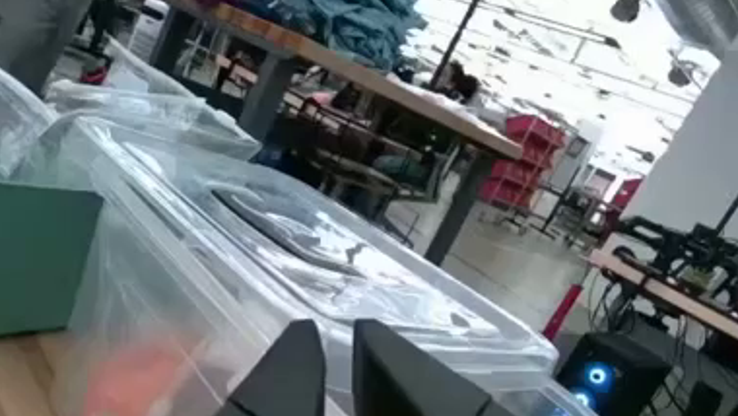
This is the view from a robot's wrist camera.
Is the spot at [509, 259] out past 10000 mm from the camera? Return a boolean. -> false
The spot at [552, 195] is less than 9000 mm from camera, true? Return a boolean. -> true
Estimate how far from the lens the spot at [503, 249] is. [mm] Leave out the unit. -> 4679
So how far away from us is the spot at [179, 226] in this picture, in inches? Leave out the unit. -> 10.3
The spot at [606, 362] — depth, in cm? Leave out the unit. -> 249.8
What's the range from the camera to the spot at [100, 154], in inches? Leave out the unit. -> 12.6
